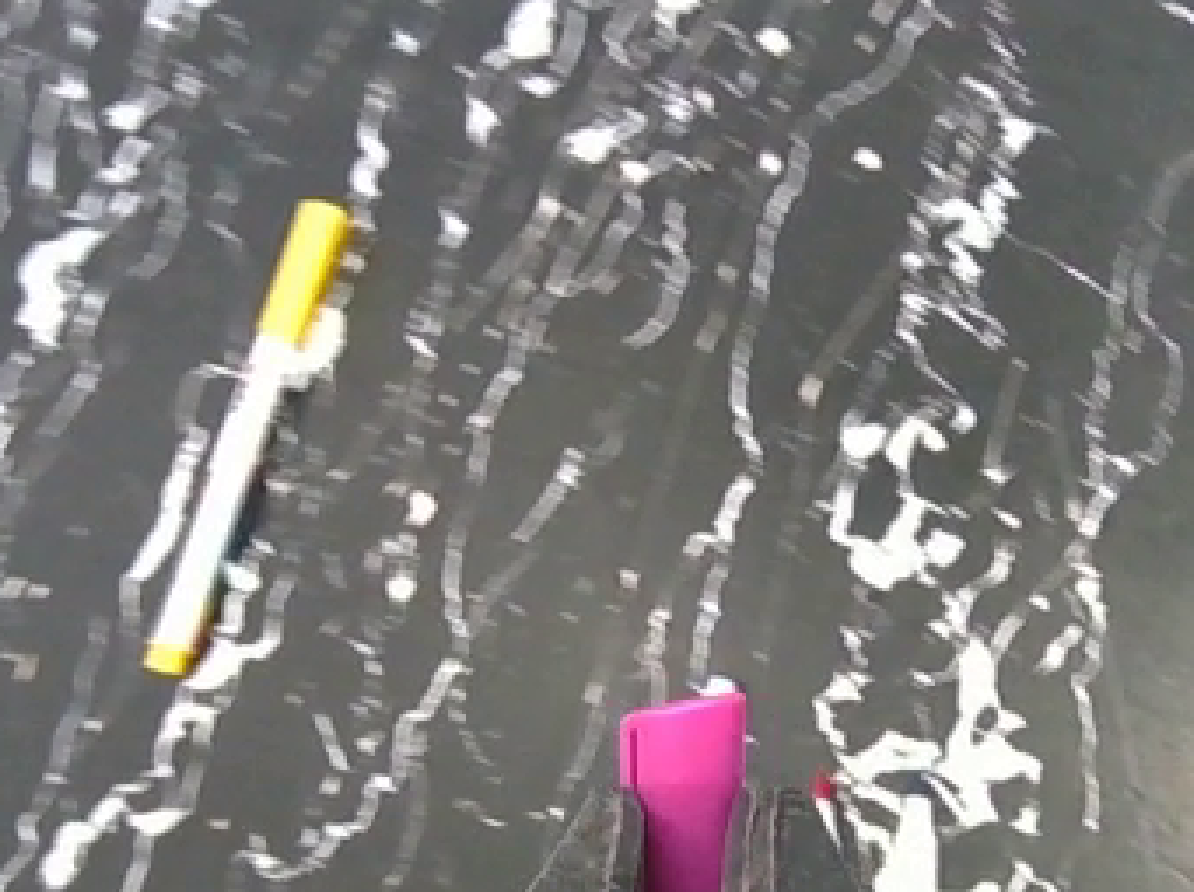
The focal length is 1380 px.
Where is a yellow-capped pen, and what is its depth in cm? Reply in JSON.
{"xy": [320, 225], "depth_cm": 39.3}
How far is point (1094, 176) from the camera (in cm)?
31.3
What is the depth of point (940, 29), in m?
0.338
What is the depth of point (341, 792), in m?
0.357
